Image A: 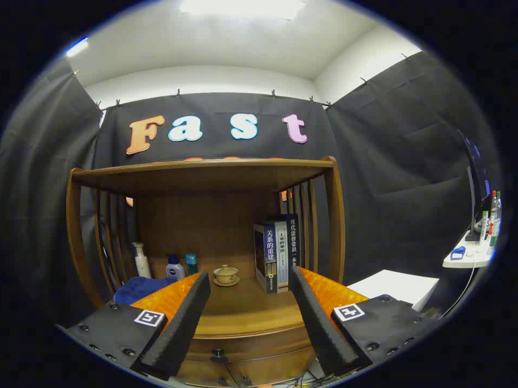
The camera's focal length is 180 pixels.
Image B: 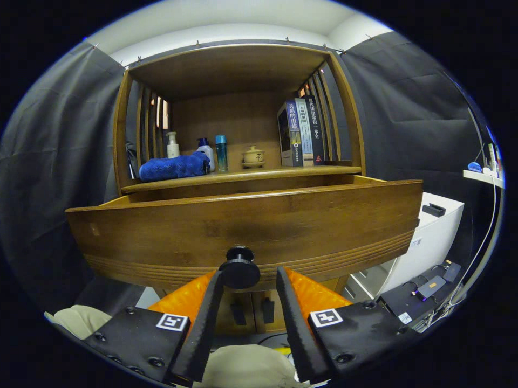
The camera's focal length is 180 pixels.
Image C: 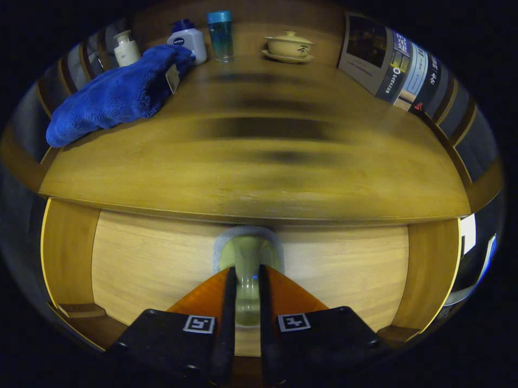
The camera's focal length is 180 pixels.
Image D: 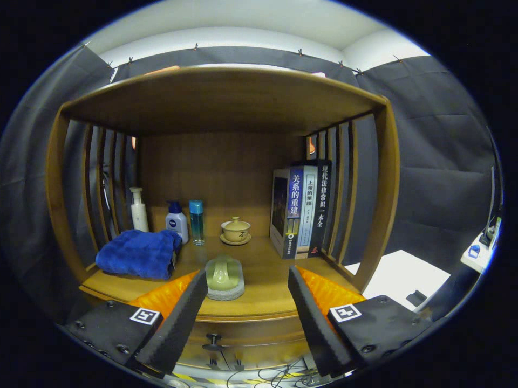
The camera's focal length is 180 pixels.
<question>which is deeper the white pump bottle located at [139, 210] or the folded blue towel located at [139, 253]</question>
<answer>The white pump bottle.</answer>
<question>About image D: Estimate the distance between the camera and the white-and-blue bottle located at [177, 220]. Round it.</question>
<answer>41 cm.</answer>
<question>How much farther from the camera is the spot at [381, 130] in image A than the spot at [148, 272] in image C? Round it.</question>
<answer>75 cm.</answer>
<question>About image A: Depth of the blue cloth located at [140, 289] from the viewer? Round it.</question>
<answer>30 cm.</answer>
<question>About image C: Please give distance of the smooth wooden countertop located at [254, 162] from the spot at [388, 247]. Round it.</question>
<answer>22 cm.</answer>
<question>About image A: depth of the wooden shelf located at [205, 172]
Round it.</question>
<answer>30 cm.</answer>
